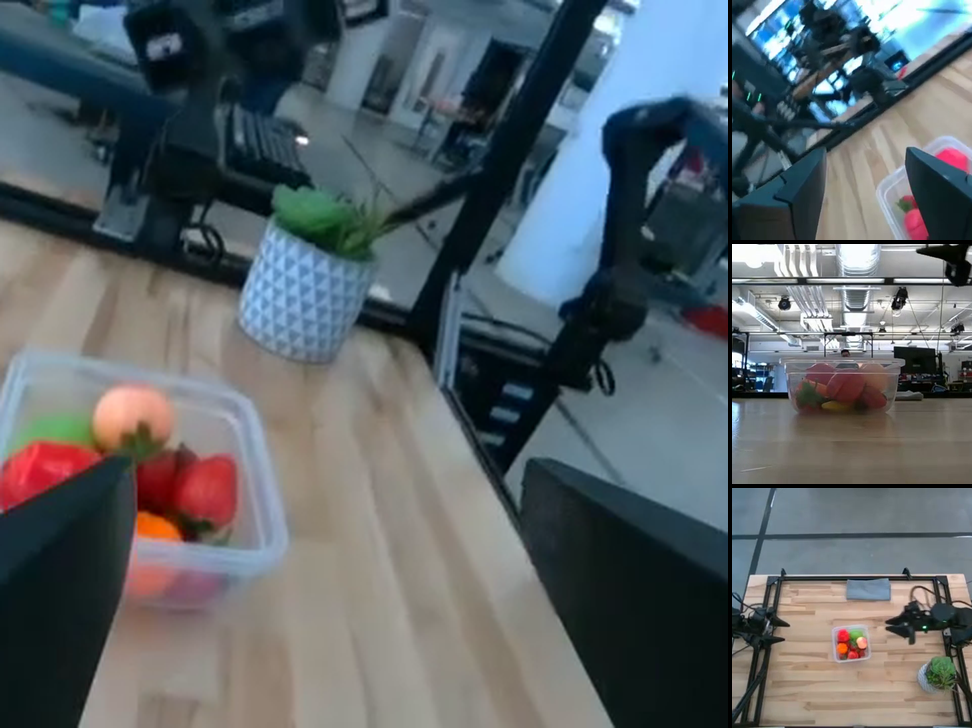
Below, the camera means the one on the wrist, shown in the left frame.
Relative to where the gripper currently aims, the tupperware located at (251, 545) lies 2.3 cm to the left and 16.6 cm down.
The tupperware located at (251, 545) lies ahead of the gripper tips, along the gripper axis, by 22.3 cm.
